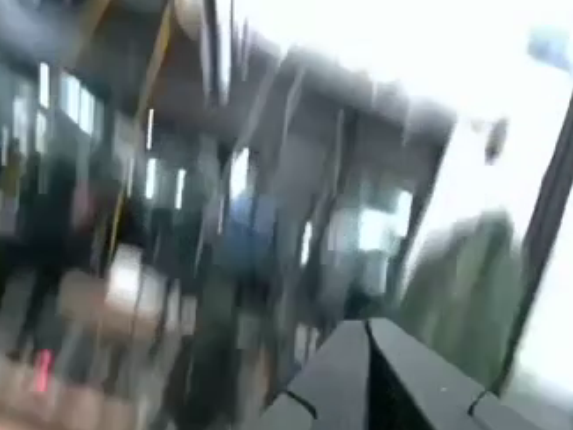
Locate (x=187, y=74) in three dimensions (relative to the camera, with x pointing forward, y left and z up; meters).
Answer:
(4.564, 0.759, 1.086)

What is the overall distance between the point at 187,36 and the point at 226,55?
475 millimetres

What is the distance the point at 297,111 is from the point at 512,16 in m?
1.61

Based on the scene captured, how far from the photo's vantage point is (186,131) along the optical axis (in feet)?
14.44

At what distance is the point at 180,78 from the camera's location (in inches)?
179.38

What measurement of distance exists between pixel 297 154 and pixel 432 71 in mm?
1149

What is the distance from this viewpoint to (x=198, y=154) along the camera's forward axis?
14.328ft

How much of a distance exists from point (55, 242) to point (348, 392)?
15.101 ft

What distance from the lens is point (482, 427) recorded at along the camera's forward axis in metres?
0.06

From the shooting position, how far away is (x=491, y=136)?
3.60 metres

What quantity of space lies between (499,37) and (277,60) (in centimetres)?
159.5

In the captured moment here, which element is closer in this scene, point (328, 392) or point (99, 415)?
point (328, 392)

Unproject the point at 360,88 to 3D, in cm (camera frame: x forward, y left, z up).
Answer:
(425.2, -55.4, 92.7)

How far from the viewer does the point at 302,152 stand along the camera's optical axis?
4260 millimetres

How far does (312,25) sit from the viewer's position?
4.09m

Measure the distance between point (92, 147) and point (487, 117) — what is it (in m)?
2.85

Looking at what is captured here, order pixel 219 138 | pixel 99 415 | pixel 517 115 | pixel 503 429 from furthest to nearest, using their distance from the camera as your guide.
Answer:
pixel 219 138 > pixel 517 115 > pixel 99 415 > pixel 503 429

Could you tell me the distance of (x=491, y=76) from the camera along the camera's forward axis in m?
3.56

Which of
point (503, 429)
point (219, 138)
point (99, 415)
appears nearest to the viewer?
point (503, 429)

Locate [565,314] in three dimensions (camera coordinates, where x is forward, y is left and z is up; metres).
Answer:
(2.526, -1.283, -0.457)

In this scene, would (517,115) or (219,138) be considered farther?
(219,138)

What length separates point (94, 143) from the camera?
14.487 feet
